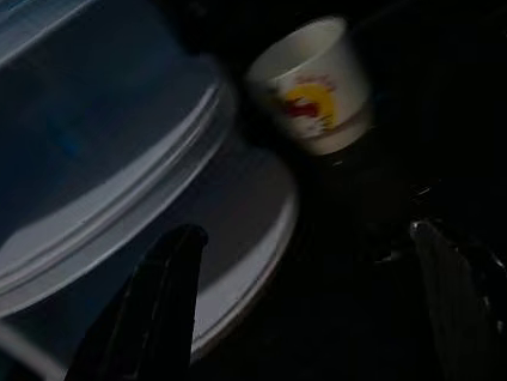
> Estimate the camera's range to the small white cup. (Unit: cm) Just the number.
37
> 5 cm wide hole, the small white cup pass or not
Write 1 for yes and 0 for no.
0
